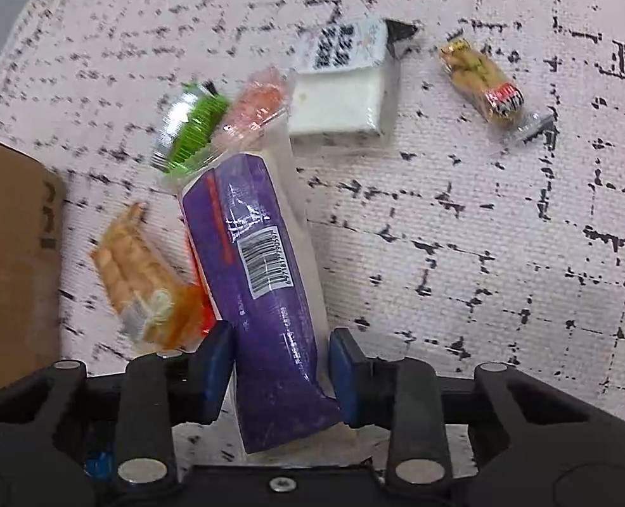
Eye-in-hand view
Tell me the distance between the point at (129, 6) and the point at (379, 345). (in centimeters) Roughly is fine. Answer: 33
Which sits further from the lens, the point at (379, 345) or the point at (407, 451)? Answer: point at (379, 345)
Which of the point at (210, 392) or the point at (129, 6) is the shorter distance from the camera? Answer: point at (210, 392)
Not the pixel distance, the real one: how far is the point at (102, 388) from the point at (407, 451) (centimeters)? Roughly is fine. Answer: 6
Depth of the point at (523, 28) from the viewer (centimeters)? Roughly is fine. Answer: 20
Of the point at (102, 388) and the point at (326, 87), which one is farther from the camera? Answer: point at (326, 87)
